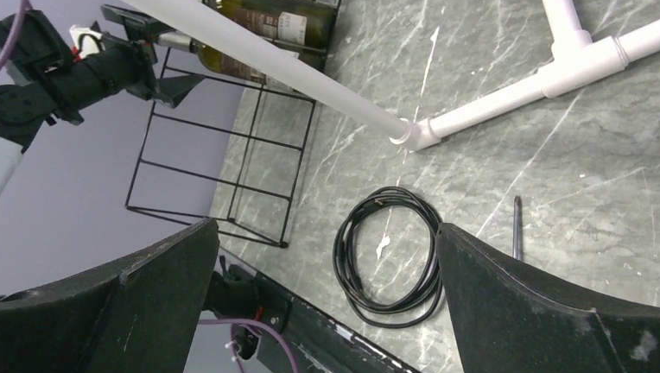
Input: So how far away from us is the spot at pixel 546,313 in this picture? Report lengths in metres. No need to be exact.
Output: 0.07 m
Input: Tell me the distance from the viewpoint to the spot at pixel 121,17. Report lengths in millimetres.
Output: 518 mm
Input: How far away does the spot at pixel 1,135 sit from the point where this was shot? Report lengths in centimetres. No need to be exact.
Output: 42 cm
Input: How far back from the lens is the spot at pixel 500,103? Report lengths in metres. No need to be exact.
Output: 0.40 m
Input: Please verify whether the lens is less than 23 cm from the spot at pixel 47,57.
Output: no
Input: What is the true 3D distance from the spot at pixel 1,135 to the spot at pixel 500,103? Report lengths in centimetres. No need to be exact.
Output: 55 cm
